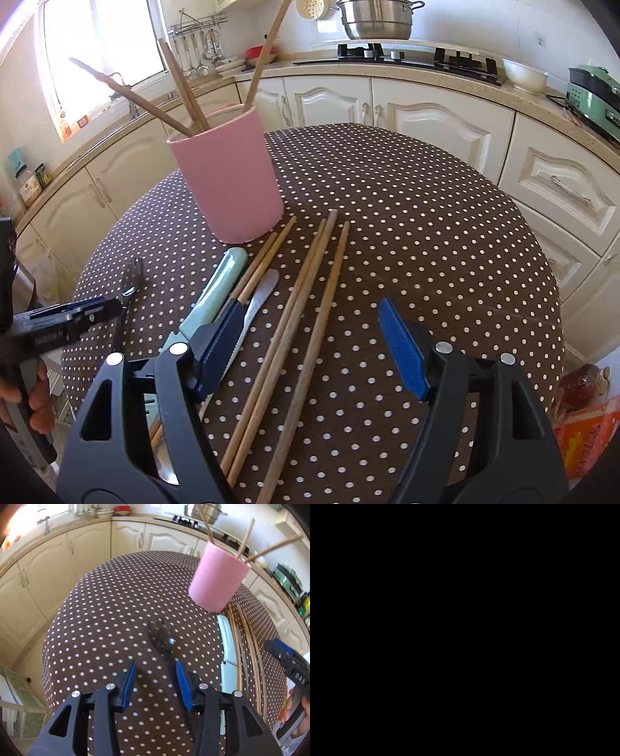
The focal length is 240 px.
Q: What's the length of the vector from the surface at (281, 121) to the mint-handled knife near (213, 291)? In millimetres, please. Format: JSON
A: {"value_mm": 993}
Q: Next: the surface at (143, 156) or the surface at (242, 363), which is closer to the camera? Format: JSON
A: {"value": "surface at (242, 363)"}
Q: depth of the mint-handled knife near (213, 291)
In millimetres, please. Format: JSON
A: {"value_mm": 172}
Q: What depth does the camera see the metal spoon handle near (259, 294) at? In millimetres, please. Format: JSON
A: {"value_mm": 175}
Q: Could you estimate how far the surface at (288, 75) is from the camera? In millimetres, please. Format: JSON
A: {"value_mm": 764}
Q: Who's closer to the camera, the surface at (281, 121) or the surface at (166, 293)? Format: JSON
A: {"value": "surface at (166, 293)"}
